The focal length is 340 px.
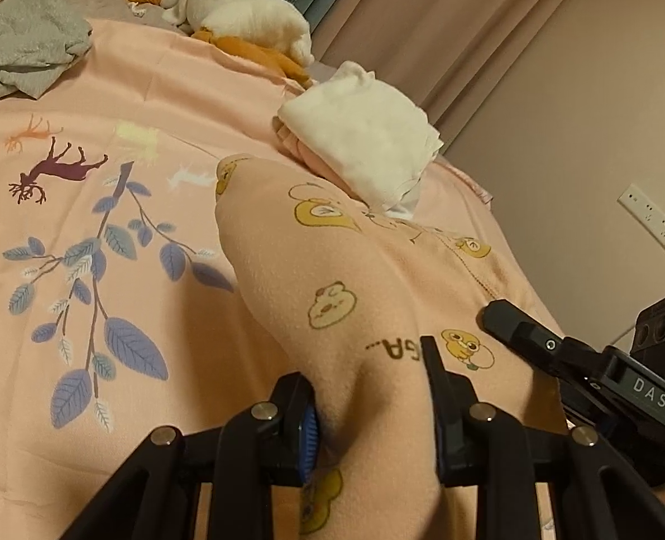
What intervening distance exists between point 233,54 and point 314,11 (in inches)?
30.04

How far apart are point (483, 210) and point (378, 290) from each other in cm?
89.3

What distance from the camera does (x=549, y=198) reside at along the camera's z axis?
112.7 cm

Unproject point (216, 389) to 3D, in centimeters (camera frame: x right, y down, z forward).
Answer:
(-8.0, 8.0, 21.3)

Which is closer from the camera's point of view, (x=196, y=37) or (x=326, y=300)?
(x=326, y=300)

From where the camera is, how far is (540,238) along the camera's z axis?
1.14m

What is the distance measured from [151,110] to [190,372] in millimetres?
418

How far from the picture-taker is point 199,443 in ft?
0.24

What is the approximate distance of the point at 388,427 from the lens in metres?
0.07

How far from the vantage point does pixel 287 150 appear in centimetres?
55.9

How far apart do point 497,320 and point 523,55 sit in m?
1.82

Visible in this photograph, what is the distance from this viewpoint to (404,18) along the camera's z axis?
1.10 metres

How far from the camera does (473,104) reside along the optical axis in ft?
4.79

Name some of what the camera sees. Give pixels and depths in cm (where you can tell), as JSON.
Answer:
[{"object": "bed", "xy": [42, 287]}, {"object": "folded white cloth", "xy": [366, 136], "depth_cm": 53.8}]

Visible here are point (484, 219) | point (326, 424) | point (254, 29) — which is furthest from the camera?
point (484, 219)

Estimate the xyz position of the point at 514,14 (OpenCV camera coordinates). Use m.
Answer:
(0.820, -1.228, 1.110)

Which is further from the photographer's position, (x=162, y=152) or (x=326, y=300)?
(x=162, y=152)

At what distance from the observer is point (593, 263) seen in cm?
93.5
